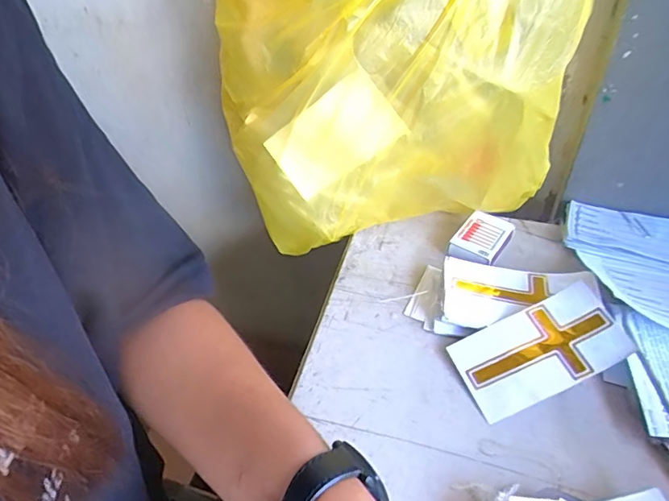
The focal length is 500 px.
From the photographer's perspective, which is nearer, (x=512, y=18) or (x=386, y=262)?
(x=512, y=18)

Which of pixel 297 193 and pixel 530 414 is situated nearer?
pixel 530 414

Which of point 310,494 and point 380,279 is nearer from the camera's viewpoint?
point 310,494

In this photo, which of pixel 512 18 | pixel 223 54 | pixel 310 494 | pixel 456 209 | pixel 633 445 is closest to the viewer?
pixel 310 494

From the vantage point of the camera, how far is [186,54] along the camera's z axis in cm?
57.2

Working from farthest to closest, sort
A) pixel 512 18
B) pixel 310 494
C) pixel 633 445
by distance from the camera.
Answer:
pixel 512 18
pixel 633 445
pixel 310 494

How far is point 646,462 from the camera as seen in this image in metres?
0.29

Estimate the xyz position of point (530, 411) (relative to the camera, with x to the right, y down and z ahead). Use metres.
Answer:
(0.123, 0.101, 0.312)

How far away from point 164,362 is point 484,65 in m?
0.29

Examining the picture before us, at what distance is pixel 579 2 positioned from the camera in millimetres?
344

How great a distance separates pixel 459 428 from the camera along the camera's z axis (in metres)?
0.30

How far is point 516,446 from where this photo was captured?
297mm

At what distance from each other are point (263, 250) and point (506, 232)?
0.40 meters

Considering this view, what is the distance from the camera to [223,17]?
371 millimetres

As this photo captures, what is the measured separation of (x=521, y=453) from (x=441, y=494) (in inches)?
2.23

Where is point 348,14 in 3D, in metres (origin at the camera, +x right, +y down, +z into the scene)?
(0.009, -0.152, 0.321)

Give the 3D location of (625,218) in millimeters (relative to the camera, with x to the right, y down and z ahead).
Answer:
(275, -30, 470)

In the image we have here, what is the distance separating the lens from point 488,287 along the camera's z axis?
37.2cm

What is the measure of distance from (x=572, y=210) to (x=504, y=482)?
29.4 cm

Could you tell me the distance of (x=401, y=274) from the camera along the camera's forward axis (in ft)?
1.33

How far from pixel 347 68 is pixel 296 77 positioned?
0.04m

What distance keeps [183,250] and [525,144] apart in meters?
0.27

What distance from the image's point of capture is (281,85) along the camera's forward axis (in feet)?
1.23
